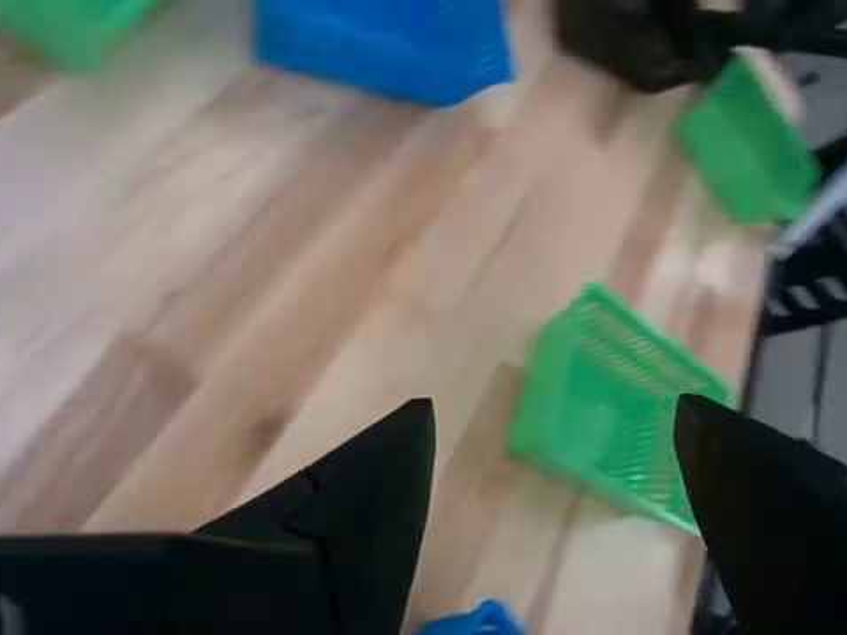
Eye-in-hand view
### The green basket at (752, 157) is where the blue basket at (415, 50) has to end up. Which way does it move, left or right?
right

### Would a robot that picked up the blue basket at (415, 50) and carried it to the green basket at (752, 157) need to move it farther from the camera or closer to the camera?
farther

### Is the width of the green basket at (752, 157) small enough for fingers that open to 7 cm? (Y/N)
N

